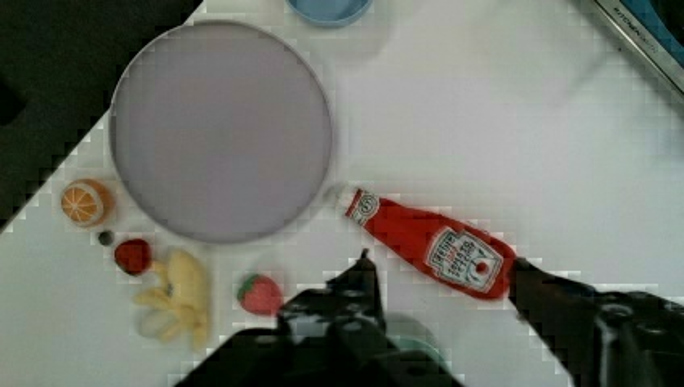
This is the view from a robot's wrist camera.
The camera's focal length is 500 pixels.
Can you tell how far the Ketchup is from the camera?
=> 21.2 in
